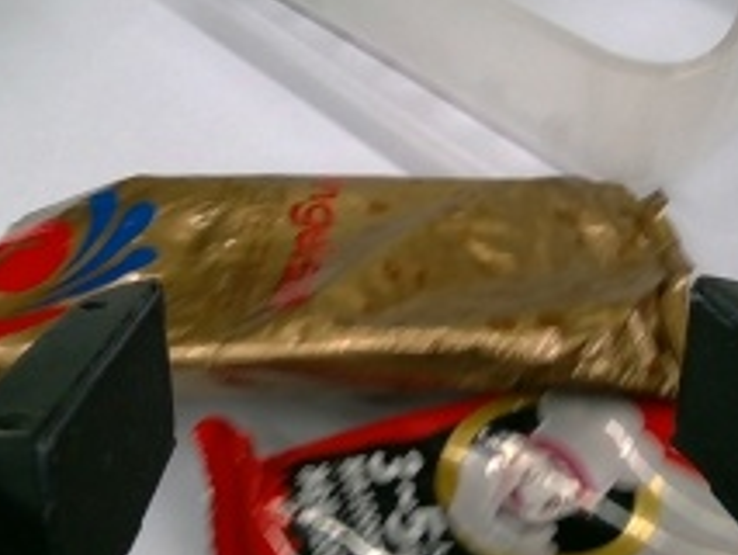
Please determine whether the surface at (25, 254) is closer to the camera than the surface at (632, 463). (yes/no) no
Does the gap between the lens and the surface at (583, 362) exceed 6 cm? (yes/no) yes
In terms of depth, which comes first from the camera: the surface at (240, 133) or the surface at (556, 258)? surface at (556, 258)
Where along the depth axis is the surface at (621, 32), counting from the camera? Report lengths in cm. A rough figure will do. 26
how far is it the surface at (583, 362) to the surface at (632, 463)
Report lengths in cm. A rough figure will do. 2
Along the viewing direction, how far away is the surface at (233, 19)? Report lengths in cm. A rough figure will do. 29
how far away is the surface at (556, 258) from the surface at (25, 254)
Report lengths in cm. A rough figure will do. 12
